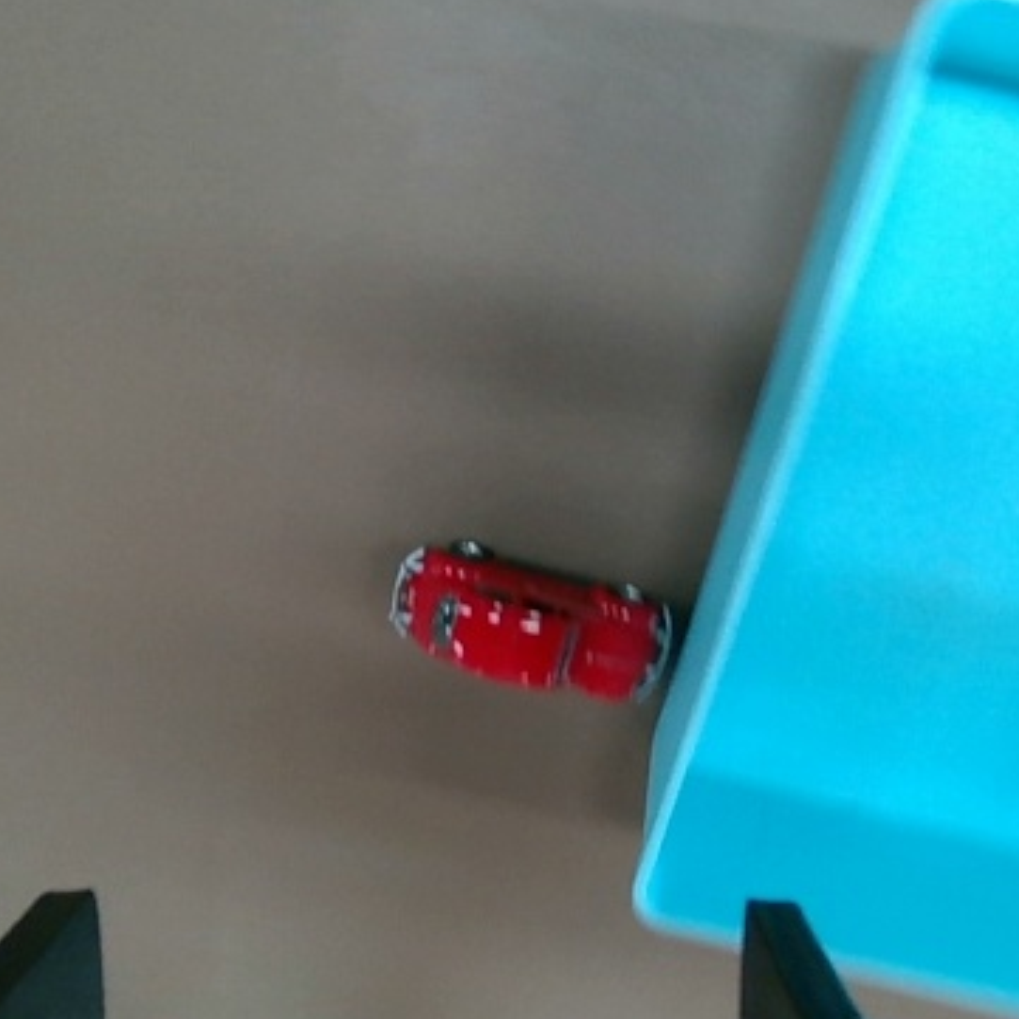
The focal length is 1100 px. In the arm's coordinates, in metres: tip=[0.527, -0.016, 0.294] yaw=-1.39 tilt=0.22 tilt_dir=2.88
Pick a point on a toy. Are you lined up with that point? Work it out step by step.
Toy: pixel (526, 625)
Spot straight below the gripper: (538, 449)
Error right in the picture ≈ -0.002 m
Error up in the picture ≈ -0.062 m
Picture right, in the arm's axes = (cos(yaw), sin(yaw)) = (cos(-1.39), sin(-1.39)) = (0.180, -0.984)
Picture up, in the arm's axes = (-sin(yaw), cos(yaw)) = (0.984, 0.180)
Move = error right × picture right + error up × picture up = -0.002 × (0.180, -0.984) + (-0.062) × (0.984, 0.180) = (-0.061, -0.009) m
Target = tip + move = (0.527, -0.016) + (-0.061, -0.009) = (0.466, -0.025) m
Length of the move = √((-0.061)² + (-0.009)²) = 0.062 m
Lined up (within 0.02 m)? 0.062 ≥ 0.02, so no
